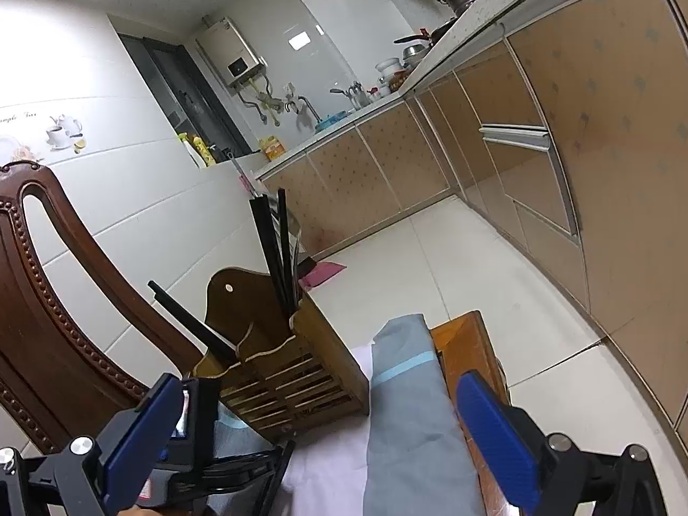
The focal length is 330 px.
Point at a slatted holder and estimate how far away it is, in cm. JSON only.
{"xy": [296, 378], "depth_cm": 31.6}
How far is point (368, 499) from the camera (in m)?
0.232
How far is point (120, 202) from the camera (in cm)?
100.5
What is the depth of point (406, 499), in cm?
21.3
